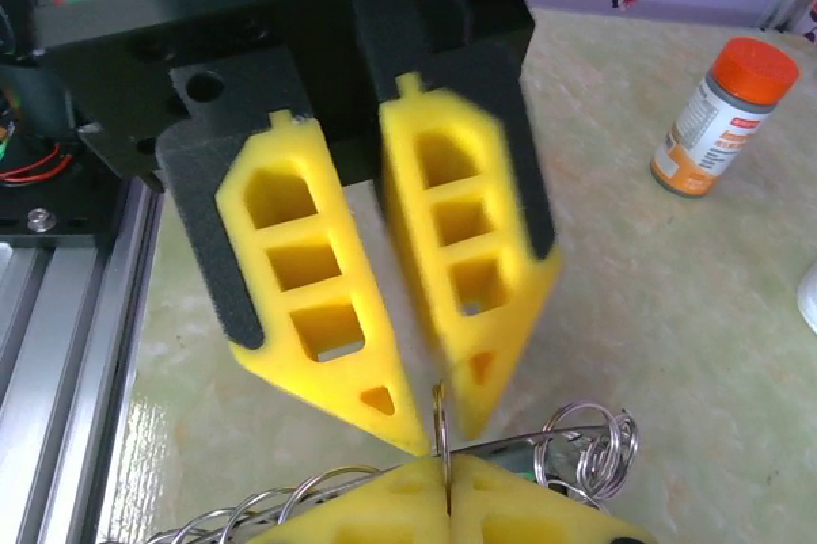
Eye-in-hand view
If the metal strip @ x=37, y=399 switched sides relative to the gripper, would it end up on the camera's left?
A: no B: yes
A
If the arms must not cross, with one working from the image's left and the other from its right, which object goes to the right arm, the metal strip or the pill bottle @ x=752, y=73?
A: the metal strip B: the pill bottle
B
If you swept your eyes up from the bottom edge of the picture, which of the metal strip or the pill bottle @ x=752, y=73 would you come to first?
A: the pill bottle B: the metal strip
B
